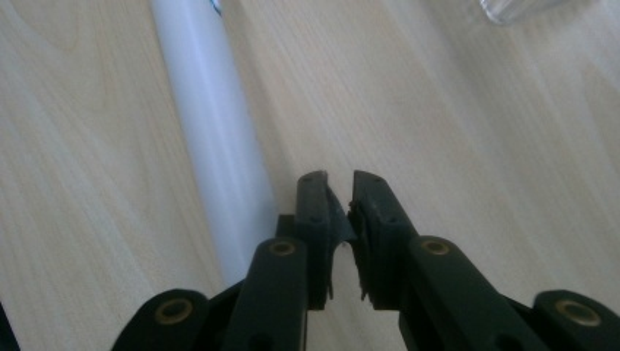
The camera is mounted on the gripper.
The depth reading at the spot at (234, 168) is twelve centimetres.
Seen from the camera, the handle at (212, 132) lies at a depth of twelve centimetres.
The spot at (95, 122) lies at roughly thirteen centimetres from the camera.
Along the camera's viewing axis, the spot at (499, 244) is thirteen centimetres out.
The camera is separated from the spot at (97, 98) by thirteen centimetres.
